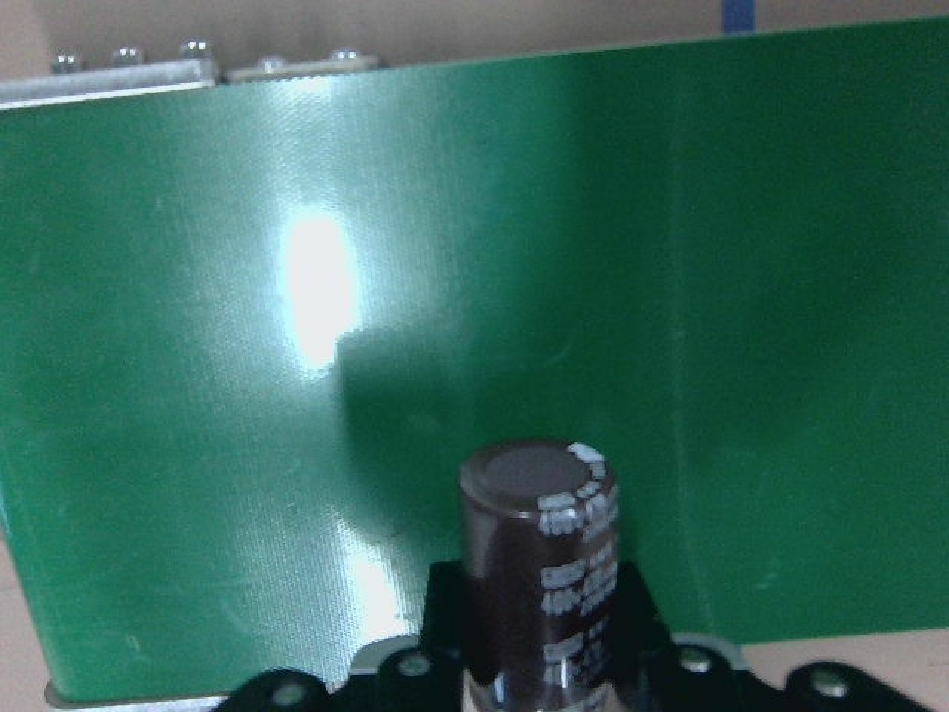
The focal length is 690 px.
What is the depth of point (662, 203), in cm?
15.3
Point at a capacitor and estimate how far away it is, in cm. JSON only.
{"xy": [539, 497], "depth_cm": 12.2}
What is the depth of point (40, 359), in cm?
16.0
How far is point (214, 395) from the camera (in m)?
0.163
